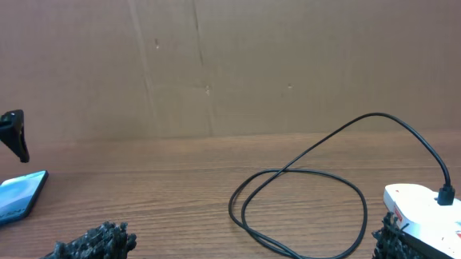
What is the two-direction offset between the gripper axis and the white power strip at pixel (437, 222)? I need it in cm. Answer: 19.1 to the right / 11.6 down
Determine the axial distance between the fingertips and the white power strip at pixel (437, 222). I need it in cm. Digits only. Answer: 13.9
